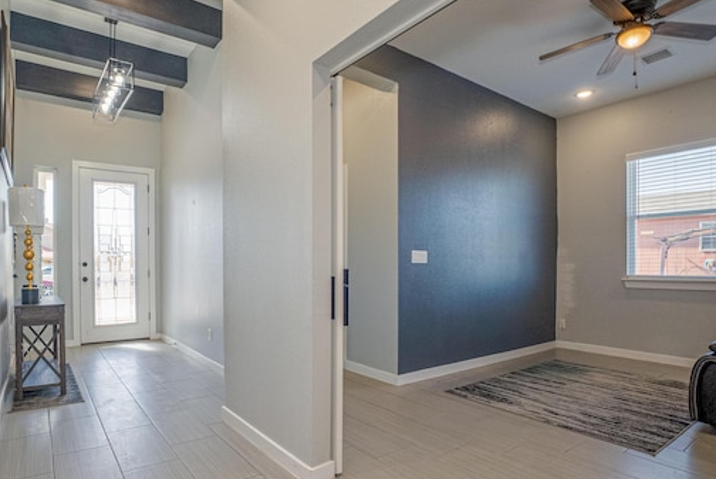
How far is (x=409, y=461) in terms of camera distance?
232cm

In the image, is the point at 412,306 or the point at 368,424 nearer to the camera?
the point at 368,424

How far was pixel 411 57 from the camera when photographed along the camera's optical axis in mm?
4112

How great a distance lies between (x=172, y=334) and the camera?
5298 mm

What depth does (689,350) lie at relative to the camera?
15.5 feet

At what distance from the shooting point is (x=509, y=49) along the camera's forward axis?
401 cm

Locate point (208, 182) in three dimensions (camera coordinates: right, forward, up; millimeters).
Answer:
(-1613, 4365, 603)

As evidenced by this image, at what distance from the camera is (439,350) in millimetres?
4207

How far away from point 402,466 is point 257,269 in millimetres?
1399

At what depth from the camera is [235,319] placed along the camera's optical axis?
2746 millimetres

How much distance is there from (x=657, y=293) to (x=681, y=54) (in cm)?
247

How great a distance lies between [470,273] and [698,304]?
2392 mm

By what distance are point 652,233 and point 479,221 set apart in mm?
2048

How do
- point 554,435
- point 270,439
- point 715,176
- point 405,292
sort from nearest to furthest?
point 270,439
point 554,435
point 405,292
point 715,176

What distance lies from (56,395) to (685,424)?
4795mm

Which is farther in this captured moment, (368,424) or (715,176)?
(715,176)

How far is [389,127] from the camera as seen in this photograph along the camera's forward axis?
4.05 meters

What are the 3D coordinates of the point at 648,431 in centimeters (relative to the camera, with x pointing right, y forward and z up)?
(192, 286, -128)

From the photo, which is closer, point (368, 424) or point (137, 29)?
point (368, 424)

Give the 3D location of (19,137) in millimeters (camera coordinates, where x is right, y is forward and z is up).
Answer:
(-4172, 4858, 1257)

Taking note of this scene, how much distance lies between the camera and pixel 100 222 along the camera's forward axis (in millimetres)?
5349

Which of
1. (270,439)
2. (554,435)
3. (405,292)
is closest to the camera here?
(270,439)

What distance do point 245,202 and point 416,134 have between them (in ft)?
6.95
